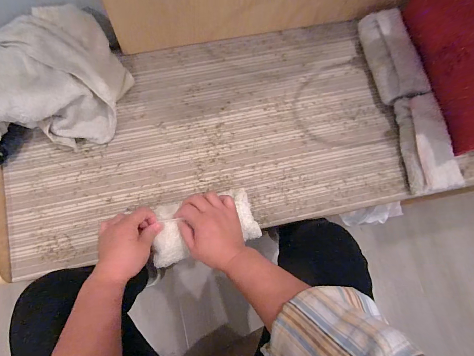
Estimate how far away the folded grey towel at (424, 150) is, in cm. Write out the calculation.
Opposite edges: (415, 95), (438, 192)
Real size ≈ 18.4 cm
Apparent size = √((438 - 415)² + (192 - 95)²) = 100 px
Focal length ≈ 260 px
Depth = focal length · real size / apparent size = 260 · 18.4 / 100 = 47.8 cm
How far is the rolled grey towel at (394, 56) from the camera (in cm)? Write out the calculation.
Opposite edges: (377, 12), (408, 97)
Real size ≈ 17.2 cm
Apparent size = √((408 - 377)² + (97 - 12)²) = 90 px
Depth = focal length · real size / apparent size = 260 · 17.2 / 90 = 49.7 cm
